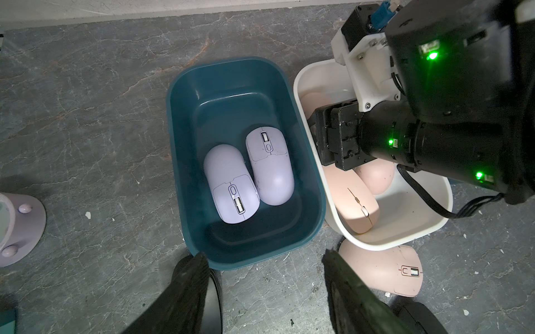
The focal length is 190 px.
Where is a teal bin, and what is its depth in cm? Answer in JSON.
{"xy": [229, 96], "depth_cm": 31.6}
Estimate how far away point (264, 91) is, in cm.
31.5
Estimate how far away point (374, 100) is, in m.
0.187
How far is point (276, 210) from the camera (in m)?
0.273
